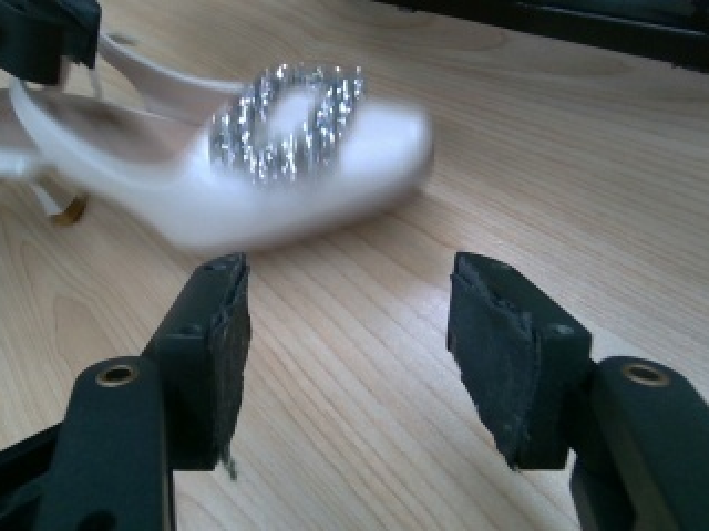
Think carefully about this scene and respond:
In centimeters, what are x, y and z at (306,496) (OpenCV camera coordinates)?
(-1.5, 7.1, 14.7)

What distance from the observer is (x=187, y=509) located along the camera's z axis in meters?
0.156

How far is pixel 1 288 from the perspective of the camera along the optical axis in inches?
9.66

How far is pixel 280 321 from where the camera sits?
0.181m

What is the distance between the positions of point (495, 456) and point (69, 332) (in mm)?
188

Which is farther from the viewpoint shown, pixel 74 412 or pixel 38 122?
pixel 38 122

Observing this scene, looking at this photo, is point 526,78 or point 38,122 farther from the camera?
point 526,78

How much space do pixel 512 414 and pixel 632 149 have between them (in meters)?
0.131

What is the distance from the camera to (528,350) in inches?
2.91

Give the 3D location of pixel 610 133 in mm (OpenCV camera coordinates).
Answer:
(89, -46, 176)

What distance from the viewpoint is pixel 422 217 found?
0.602 feet

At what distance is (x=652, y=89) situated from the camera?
0.590ft

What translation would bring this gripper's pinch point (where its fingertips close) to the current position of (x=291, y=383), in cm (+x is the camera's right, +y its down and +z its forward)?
(-2.1, 3.5, 5.4)

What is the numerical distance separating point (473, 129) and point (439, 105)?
0.022 meters

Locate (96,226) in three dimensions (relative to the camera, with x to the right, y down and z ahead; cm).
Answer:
(-13.7, -2.1, 24.3)

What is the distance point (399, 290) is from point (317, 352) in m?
0.036

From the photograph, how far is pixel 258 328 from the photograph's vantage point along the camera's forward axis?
0.598ft

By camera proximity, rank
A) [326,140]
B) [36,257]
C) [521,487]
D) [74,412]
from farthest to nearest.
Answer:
[36,257] > [326,140] > [521,487] > [74,412]

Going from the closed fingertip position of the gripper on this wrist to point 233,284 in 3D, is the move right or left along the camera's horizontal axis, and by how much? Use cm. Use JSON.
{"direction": "left", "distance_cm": 2.1}

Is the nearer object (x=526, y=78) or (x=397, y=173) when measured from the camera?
(x=397, y=173)

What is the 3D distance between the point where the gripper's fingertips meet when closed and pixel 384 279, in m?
0.064

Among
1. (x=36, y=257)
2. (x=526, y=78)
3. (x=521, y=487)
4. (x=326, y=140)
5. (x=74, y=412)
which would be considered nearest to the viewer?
(x=74, y=412)

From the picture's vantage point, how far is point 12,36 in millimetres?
145

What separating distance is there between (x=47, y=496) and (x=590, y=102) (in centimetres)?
20.1

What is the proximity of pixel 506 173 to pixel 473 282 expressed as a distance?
101 millimetres

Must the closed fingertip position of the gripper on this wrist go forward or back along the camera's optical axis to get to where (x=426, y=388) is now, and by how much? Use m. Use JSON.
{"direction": "forward", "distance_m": 0.040}

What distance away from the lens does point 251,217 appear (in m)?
0.175
